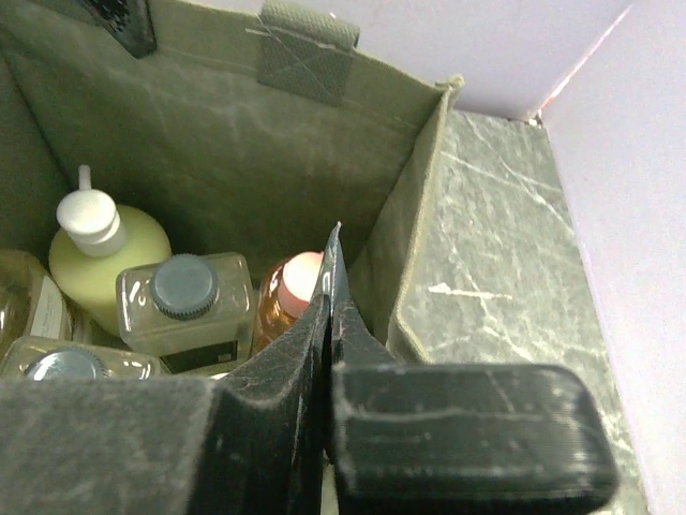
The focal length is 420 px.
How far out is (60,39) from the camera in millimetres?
197

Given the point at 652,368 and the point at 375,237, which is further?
the point at 652,368

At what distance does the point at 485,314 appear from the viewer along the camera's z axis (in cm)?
47.6

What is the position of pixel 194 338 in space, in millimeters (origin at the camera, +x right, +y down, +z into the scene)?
(-92, 49, 246)

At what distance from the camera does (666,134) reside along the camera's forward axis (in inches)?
17.85

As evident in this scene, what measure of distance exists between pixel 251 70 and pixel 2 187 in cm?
17.8

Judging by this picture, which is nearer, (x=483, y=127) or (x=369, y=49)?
(x=369, y=49)

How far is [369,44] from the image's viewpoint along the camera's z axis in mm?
543

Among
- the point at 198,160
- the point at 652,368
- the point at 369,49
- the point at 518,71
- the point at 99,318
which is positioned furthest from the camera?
the point at 518,71

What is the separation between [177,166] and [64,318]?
130 millimetres

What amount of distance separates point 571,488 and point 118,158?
0.299 m

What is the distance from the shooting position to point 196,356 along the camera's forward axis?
26.7 cm

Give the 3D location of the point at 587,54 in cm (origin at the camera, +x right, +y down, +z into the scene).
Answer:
(32.4, -27.4, 57.1)

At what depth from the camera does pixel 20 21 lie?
0.193 meters

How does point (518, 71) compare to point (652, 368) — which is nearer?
point (652, 368)

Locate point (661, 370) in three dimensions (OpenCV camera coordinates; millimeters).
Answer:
(323, 121, 433)

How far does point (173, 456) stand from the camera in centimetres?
3.0

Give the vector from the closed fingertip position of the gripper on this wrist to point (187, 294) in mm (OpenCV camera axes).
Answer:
(-85, 5, 76)

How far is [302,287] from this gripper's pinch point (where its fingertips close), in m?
0.073

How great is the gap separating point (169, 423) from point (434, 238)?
0.486 metres

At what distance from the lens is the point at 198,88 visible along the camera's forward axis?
20.9 centimetres

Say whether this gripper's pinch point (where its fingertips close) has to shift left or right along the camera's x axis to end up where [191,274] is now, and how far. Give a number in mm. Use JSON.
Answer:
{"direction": "left", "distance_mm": 84}

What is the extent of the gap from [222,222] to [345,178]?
0.115 meters

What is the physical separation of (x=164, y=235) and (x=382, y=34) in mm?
387

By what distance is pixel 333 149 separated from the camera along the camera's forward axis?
9.06 inches

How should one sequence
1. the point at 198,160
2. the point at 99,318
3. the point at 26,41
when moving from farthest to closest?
the point at 99,318 → the point at 198,160 → the point at 26,41

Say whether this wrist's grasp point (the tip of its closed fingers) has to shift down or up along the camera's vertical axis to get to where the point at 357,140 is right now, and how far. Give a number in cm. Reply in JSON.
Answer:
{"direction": "up", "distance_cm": 7.7}
